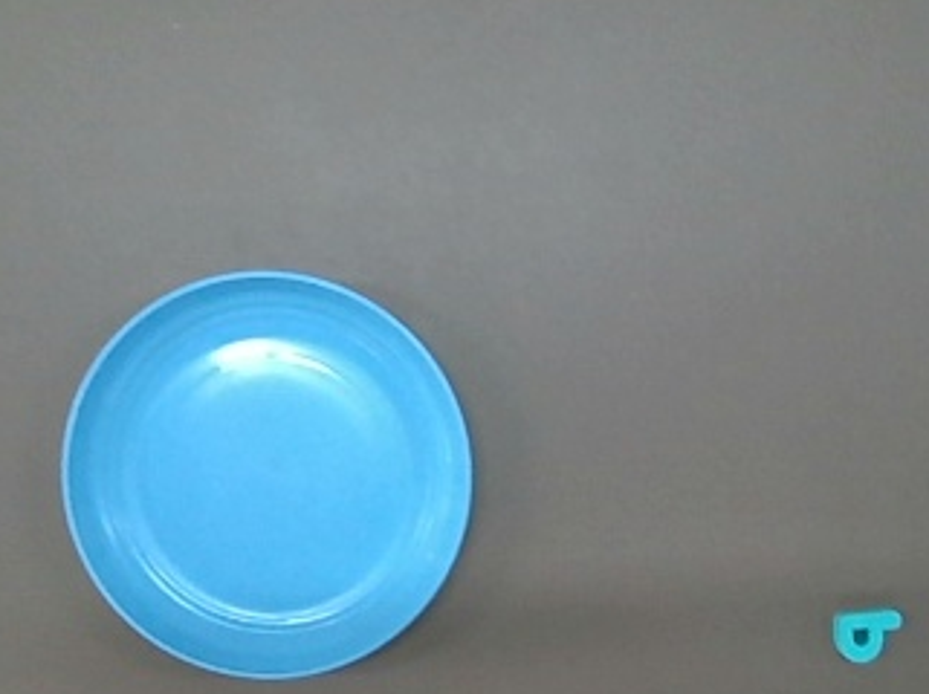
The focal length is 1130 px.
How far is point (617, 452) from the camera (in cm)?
55.7
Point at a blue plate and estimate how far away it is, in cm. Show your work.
Location: (264, 446)
Edge pixels: (65, 475), (470, 475)
Span in the image = 470 − 65 = 405 px
True span ≈ 19.6 cm
Distance from the camera = focal length × true span ÷ span in the image = 1130 × 19.6 ÷ 405 = 54.7 cm
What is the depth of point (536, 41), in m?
0.54
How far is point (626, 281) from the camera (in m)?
0.55
